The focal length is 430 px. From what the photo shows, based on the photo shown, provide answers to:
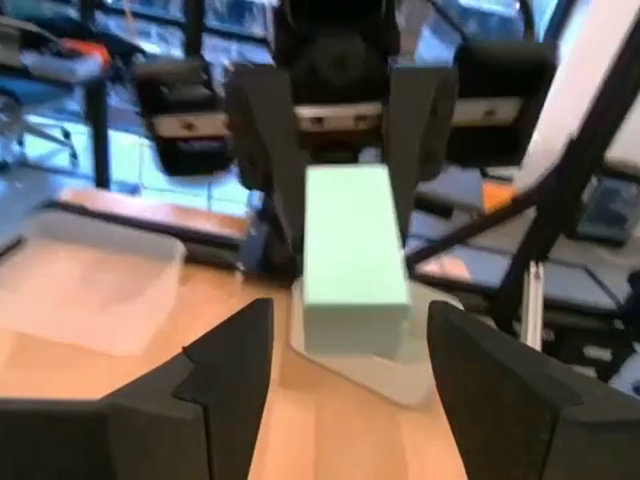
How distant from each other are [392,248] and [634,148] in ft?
11.044

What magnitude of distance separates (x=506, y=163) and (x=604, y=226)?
3.466m

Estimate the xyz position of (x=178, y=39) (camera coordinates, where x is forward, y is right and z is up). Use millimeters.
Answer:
(2993, -994, 1403)

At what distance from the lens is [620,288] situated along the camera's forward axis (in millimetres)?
2698

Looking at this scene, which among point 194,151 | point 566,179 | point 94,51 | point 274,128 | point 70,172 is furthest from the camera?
point 70,172

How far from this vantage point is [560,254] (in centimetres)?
295.9

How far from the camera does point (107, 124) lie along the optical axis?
2.050 m

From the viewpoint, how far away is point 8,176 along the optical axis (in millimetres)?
2512

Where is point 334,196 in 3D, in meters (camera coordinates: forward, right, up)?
(0.155, 0.005, 0.015)

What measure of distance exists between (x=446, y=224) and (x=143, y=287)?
659 millimetres

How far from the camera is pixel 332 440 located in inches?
17.45

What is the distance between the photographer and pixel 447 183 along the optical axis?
1015mm

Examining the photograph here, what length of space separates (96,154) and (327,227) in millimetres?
2289

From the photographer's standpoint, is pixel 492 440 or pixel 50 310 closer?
pixel 492 440

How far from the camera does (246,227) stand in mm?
739

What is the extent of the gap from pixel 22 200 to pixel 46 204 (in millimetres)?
2095

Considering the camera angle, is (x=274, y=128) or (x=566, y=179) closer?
(x=274, y=128)

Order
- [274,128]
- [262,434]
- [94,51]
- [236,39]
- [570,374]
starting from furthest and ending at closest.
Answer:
1. [236,39]
2. [94,51]
3. [262,434]
4. [274,128]
5. [570,374]

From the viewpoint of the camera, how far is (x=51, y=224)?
0.572m

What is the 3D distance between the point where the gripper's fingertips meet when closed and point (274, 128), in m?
0.108

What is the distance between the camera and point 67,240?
59.5 centimetres

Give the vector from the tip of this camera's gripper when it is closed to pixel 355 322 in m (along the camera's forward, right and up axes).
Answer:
(0.021, 0.002, -0.005)

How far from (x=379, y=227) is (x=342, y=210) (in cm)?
1.5

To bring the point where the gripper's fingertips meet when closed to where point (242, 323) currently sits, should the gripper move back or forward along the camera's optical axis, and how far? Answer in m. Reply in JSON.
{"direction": "back", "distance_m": 0.022}

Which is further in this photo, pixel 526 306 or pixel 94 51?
pixel 94 51

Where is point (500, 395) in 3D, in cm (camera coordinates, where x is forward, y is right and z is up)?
(7.1, 3.0, -2.6)

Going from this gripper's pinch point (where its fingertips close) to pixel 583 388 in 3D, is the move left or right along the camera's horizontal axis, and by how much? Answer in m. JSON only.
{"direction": "right", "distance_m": 0.030}
